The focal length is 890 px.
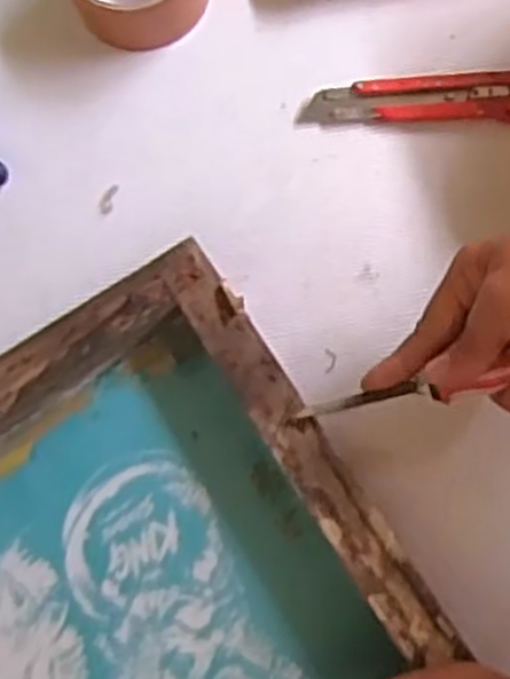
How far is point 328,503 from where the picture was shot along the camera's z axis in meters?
0.486

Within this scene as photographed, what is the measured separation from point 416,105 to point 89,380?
0.258 m

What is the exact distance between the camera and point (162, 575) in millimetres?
520

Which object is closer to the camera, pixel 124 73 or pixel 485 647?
pixel 485 647

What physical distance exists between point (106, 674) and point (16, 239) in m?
0.249

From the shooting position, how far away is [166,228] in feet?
1.781

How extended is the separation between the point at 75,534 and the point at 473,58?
0.377 m

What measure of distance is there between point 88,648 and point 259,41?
1.201 feet

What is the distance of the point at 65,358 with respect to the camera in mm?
503

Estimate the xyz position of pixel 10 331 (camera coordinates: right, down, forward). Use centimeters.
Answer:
(-14.3, -0.7, 53.9)

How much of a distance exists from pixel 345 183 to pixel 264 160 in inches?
2.09

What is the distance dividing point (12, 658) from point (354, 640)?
184 mm

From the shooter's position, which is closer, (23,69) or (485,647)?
(485,647)

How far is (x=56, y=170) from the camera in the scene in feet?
1.797

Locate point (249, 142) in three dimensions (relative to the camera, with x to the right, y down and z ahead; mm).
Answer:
(-4, -124, 547)

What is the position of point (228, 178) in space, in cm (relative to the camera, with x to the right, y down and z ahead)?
(-1.6, -10.1, 54.5)

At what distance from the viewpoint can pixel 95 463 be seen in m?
0.529

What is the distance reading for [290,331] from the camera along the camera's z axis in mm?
534

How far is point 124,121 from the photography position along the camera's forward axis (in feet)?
1.797

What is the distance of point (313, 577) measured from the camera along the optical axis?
51.2 centimetres
